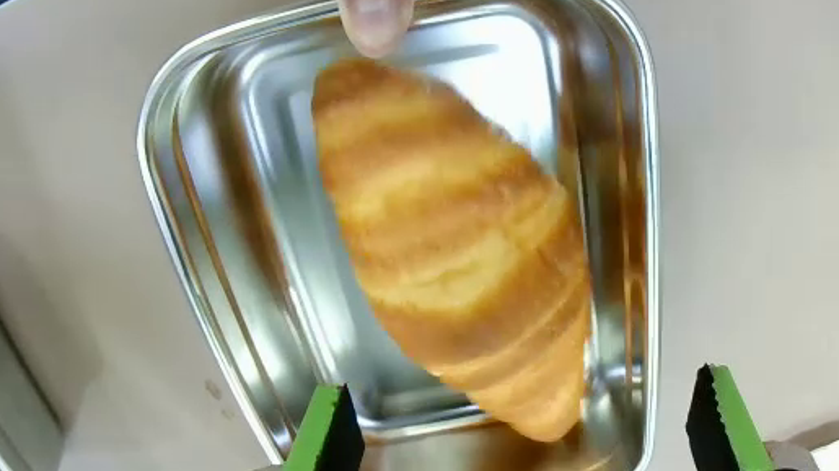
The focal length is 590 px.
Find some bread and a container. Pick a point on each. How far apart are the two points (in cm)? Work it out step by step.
Bread: at (450, 266), depth ~ 16.1 cm
Container: at (618, 80), depth ~ 15.0 cm
Gap in the image plane ~ 6.6 cm
Depth gap = 16.1 - 15.0 = 1.1 cm
Straight-line distance = sqrt(gap in the image plane**2 + depth gap**2) = sqrt(6.6**2 + 1.1**2) = 6.7 cm
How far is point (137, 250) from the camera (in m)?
0.197
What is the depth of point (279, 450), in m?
0.179
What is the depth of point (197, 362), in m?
0.223
